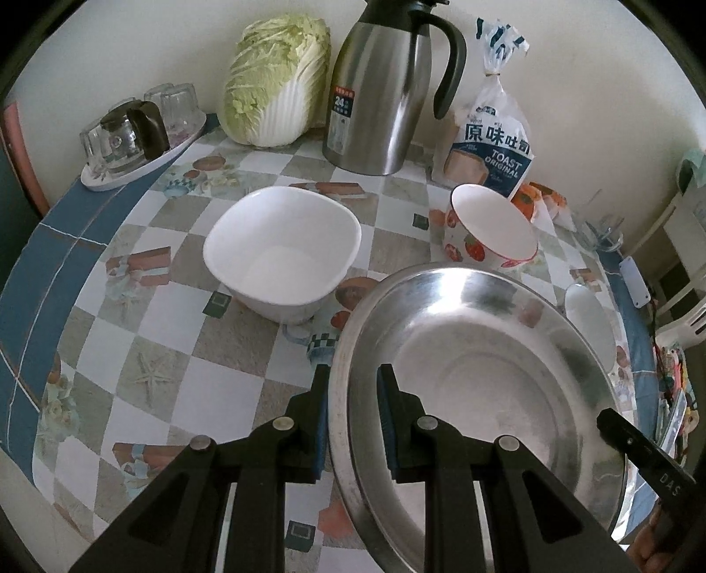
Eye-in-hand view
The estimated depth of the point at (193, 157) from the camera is 31.8 cm.
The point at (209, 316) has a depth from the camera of 21.3 cm.
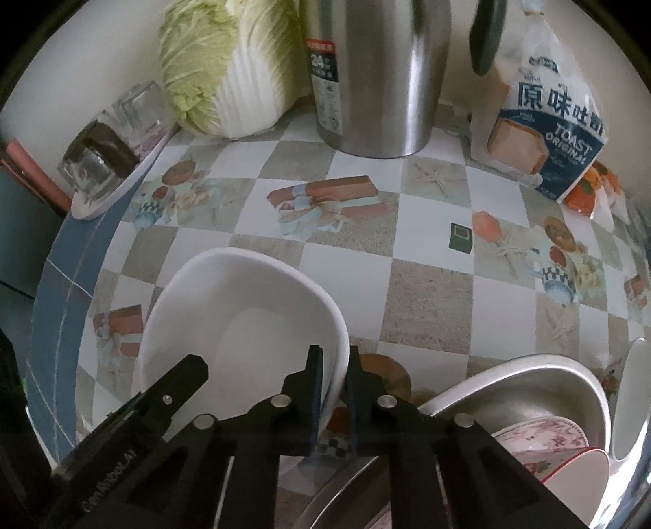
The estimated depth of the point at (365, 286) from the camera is 17.5 cm.
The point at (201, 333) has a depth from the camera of 15.1 cm.
